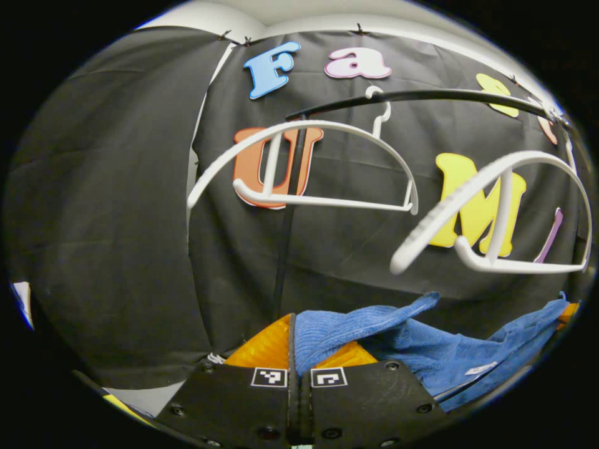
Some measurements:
the surface at [337, 374]-the surface at [298, 261] closer to camera: The surface at [337, 374].
the surface at [396, 169] z distance from camera: 47 cm.
the surface at [418, 122] to the surface at [340, 148] straight line: 25 cm.
nearer to lens (the surface at [418, 122] / the surface at [231, 309]): The surface at [418, 122].
depth to the surface at [358, 289]: 52 cm.
the surface at [340, 148] z distance from camera: 52 cm.
